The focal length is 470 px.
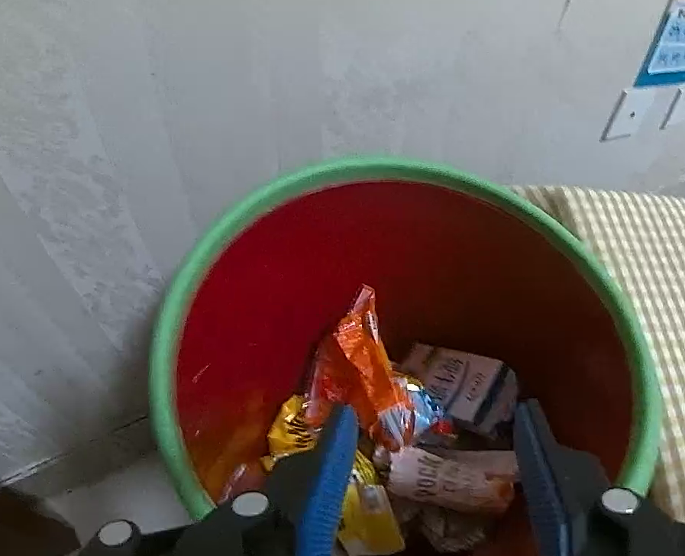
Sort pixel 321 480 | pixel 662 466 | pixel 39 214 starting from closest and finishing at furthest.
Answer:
pixel 321 480 < pixel 662 466 < pixel 39 214

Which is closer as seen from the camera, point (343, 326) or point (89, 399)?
point (343, 326)

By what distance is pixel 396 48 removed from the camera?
36.2cm

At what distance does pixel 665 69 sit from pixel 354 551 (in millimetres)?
729

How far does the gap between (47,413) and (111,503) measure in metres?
0.216

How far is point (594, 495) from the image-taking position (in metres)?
0.073

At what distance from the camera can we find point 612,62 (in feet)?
1.563

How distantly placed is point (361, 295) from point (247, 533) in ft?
0.944

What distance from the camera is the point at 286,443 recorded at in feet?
1.163

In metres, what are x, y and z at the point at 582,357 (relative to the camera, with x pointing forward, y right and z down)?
(0.250, 0.141, 0.047)

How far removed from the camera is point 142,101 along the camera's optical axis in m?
0.303

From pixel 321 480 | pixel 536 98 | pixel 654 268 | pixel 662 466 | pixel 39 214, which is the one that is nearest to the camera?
pixel 321 480

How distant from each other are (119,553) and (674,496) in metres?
0.243

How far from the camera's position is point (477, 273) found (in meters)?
0.312

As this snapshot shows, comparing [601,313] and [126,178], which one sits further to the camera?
[126,178]

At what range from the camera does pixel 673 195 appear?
0.900 metres

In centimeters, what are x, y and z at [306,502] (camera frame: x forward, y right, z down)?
(8.5, -0.9, 4.3)

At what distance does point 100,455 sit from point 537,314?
63.2 cm

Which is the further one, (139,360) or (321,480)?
(139,360)

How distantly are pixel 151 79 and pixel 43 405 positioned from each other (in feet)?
1.354

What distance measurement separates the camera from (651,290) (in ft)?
0.839

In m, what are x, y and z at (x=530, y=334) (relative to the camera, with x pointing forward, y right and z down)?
(0.299, 0.127, 0.039)

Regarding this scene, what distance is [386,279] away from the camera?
1.139 ft
